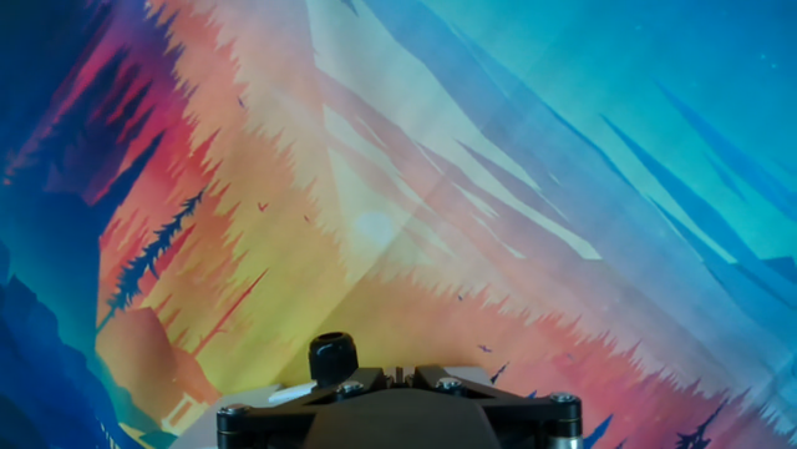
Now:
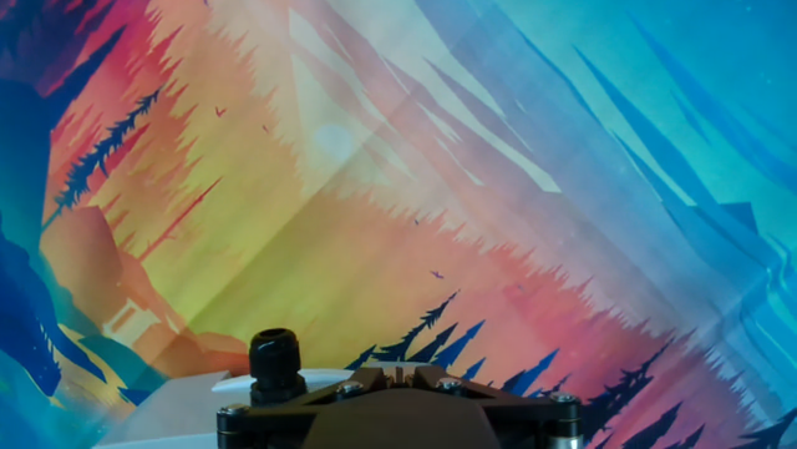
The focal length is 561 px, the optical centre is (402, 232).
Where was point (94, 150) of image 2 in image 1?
[142, 253]
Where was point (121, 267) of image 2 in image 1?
[176, 363]
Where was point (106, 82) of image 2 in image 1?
[150, 187]
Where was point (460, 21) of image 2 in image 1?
[488, 103]
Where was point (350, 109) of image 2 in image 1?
[387, 194]
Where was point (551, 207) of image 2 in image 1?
[593, 274]
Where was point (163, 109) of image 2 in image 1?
[208, 208]
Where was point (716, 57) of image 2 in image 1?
[745, 116]
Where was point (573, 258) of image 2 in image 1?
[619, 323]
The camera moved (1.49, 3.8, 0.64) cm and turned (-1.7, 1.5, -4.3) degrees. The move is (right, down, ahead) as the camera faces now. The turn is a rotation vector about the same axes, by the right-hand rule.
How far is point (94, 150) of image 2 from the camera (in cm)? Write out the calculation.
Match in image 1: (142, 253)
Lens distortion: small
Corrected for the turn = (142, 253) rotated by (1.7, -1.5, 4.3) degrees = (124, 216)
Shift in y = 216 - 150 = 66 px
Pixels from centre = 216 - 232 = -16 px
Depth = (focal length * move down - pixels from centre * move ahead) / shift = (561 * 3.8 - (-16) * 0.64) / 66 = (2131.8 - (-10.24)) / 66 = 2142.04 / 66 = 32.5 cm
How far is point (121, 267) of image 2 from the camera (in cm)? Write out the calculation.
Match in image 1: (176, 363)
Lens distortion: small
Corrected for the turn = (176, 363) rotated by (1.7, -1.5, 4.3) degrees = (152, 329)
Shift in y = 329 - 267 = 62 px
Pixels from centre = 329 - 232 = 97 px
Depth = (focal length * move down - pixels from centre * move ahead) / shift = (561 * 3.8 - 97 * 0.64) / 62 = (2131.8 - 62.08) / 62 = 2069.72 / 62 = 33.4 cm
